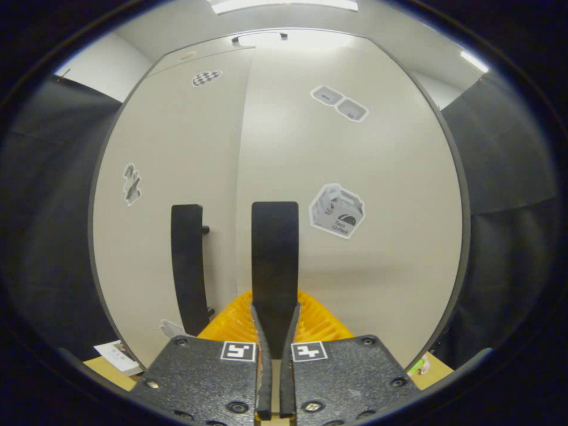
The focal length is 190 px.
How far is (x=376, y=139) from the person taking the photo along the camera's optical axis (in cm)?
15.9

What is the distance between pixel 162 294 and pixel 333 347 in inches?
8.00

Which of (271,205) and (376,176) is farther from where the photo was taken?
(376,176)

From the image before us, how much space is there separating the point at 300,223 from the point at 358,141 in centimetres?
10.5

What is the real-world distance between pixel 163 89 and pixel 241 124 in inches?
7.85

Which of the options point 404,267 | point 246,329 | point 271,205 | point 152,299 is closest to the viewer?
point 246,329

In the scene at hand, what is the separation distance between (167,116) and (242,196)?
0.181 m

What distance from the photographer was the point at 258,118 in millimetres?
170

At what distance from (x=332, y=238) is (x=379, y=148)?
10.9 centimetres

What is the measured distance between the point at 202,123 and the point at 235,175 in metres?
0.093

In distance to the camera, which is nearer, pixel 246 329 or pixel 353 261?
pixel 246 329

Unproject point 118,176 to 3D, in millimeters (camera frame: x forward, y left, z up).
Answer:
(183, 228, 60)

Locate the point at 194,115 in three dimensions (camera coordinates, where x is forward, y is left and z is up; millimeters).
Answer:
(187, 109, 139)

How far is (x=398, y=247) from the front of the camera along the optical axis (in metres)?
0.150

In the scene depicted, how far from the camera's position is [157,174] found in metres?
0.180

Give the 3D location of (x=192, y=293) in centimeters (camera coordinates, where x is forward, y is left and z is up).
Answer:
(13.7, 7.9, -7.9)

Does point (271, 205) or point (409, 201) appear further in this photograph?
point (409, 201)

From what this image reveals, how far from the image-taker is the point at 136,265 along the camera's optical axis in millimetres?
173

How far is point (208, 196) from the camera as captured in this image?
17.5cm

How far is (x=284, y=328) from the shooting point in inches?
4.60

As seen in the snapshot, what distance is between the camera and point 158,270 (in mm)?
171

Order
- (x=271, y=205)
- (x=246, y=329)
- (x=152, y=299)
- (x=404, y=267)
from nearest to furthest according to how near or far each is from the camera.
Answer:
(x=246, y=329) → (x=271, y=205) → (x=404, y=267) → (x=152, y=299)

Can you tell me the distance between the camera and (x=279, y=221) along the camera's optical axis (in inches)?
4.87
